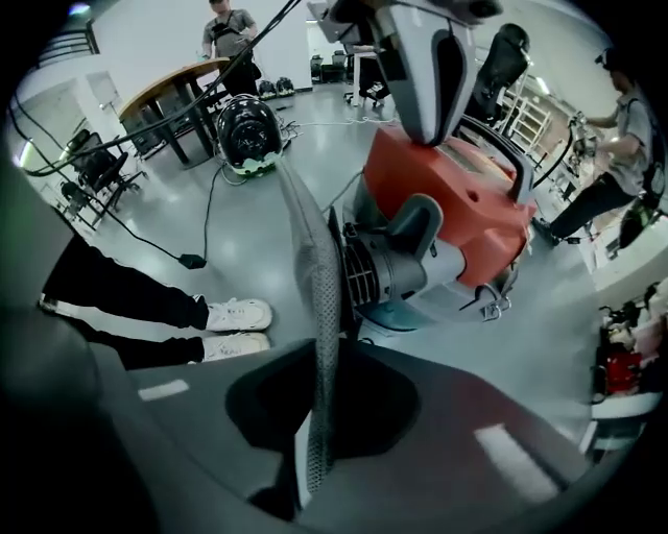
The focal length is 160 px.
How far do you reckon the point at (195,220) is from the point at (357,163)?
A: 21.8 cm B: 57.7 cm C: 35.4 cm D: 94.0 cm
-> D
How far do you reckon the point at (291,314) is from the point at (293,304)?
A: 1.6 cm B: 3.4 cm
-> B
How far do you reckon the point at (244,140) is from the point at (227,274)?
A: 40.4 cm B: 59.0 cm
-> B
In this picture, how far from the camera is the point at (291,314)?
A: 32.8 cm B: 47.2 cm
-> B
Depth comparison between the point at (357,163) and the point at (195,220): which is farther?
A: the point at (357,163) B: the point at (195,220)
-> A
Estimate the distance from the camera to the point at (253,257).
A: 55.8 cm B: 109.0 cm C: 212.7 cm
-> A
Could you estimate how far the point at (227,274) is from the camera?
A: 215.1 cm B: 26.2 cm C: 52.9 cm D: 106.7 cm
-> C
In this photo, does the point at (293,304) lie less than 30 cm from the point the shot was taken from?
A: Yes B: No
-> B
